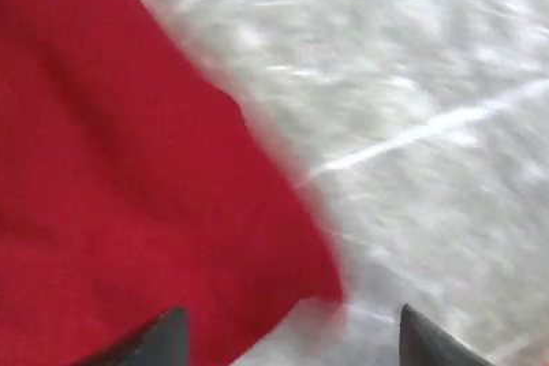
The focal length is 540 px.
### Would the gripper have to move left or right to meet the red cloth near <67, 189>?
Left

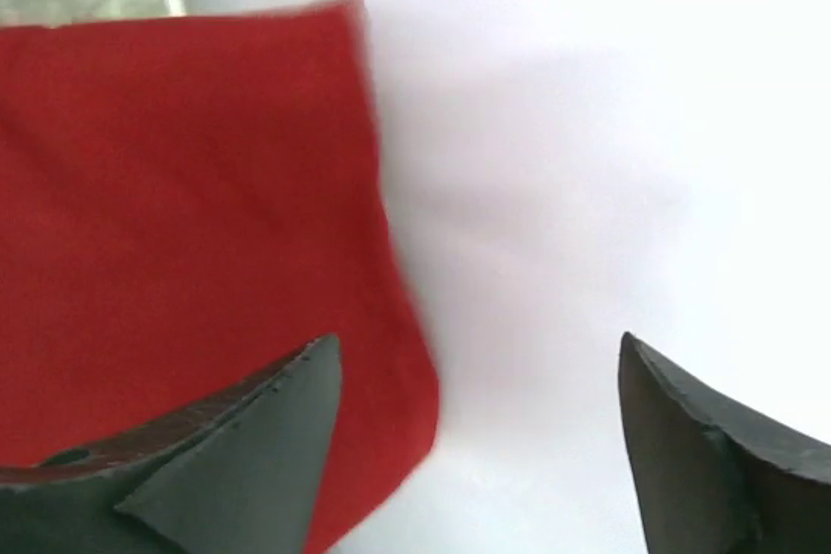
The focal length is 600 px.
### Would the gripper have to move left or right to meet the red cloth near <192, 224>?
Left

